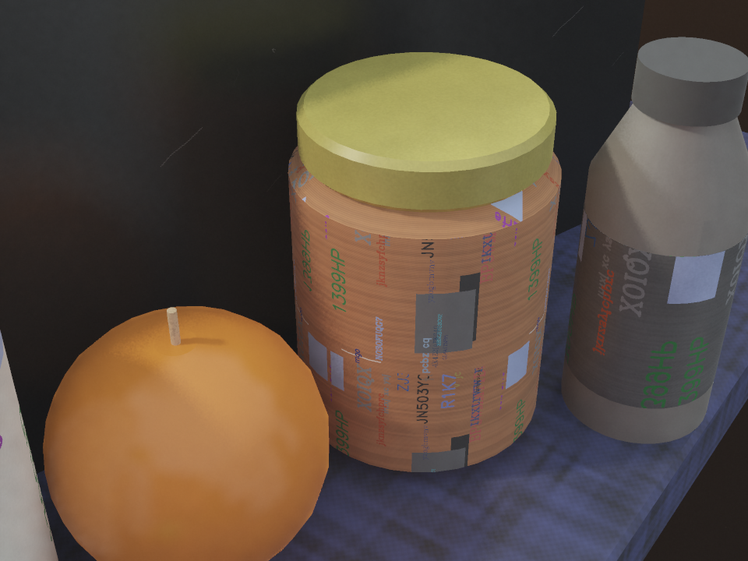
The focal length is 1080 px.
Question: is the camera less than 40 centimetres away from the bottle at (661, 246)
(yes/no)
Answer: yes

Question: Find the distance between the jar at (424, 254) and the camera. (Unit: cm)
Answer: Roughly 28.1 centimetres.

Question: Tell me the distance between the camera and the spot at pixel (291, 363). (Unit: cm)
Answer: About 28.6 centimetres.

